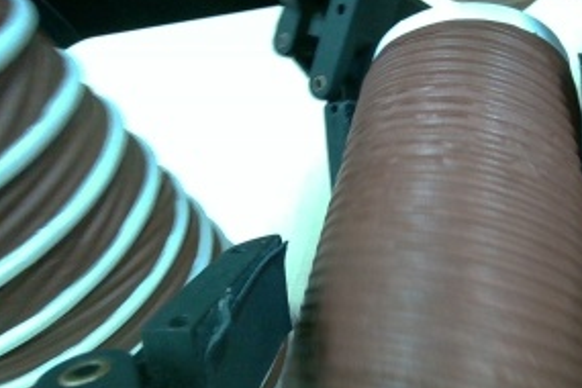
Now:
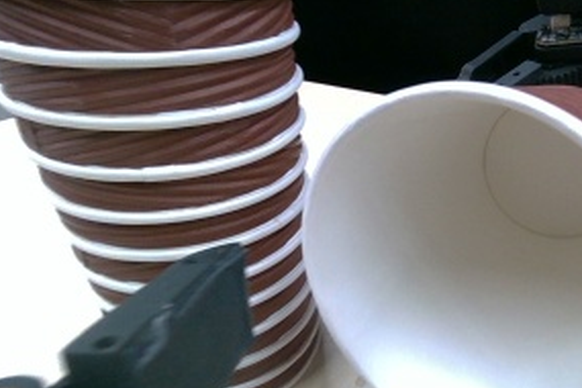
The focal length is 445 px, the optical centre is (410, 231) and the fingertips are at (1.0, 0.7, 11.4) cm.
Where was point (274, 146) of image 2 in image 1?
[124, 238]
